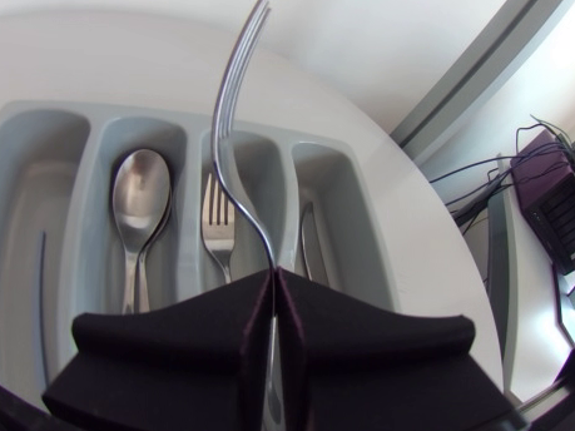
Input: Guess how far the spoon at (139, 196) is from the lens. [mm]
Output: 171 mm.
Input: Checking: how far is the point at (144, 262) from my camera right now? [mm]
Output: 168 mm.
Input: If I'm looking through this camera, how far away is the point at (178, 102)? [mm]
Output: 261 mm.
Input: i need the depth for the point at (447, 242)
[mm]
Output: 338 mm.
Input: How far into the scene is the point at (264, 285), counting from the camera? [mm]
Output: 77 mm.
Input: Who's closer to the camera, the point at (84, 23) or the point at (445, 41)?
Output: The point at (84, 23).
Input: Distance of the point at (320, 1) from the lens? [mm]
Output: 387 mm.
